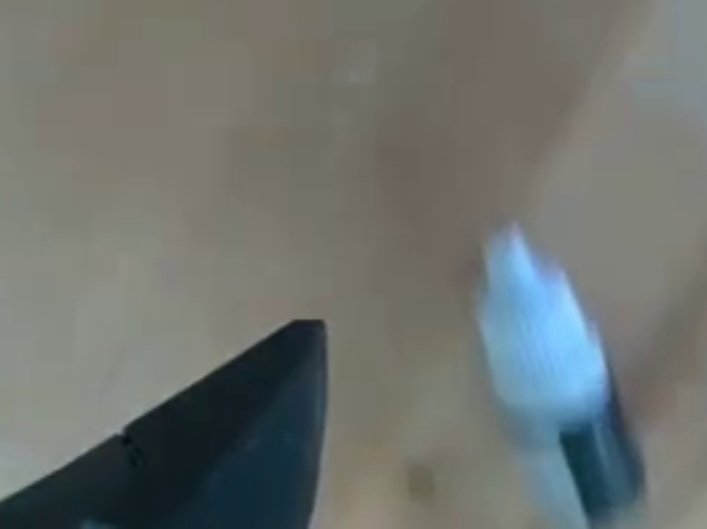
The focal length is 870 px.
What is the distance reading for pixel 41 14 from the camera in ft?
0.397

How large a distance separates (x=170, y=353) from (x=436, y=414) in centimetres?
4.4

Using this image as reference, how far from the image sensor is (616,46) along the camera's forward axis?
12.4cm

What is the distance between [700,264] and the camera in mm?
137

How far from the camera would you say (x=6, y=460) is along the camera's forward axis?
14.6 centimetres

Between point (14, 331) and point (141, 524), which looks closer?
point (141, 524)

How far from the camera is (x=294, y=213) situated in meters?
0.132

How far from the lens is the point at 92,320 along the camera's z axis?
0.138 meters

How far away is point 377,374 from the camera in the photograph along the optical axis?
143mm

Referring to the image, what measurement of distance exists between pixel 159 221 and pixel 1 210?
0.022m

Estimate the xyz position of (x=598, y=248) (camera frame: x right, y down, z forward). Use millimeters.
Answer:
(39, -3, 135)

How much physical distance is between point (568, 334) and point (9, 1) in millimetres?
95

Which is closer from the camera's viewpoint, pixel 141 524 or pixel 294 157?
pixel 141 524

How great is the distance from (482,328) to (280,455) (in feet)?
0.199

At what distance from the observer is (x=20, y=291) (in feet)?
0.444

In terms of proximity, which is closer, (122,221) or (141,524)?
(141,524)

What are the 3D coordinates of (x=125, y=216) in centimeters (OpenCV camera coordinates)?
(-3.3, -0.7, 13.1)

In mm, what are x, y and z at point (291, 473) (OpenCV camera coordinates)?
(-6, 21, 90)

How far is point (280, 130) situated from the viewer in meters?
0.127

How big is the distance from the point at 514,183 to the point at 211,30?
49 millimetres

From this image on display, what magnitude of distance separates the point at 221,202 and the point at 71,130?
23mm
